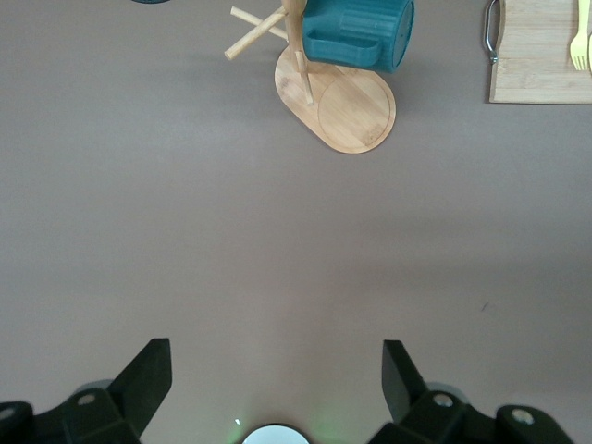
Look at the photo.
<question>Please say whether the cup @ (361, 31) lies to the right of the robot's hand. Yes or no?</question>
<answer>yes</answer>
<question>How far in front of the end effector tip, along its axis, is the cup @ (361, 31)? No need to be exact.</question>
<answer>Something like 20 centimeters.</answer>
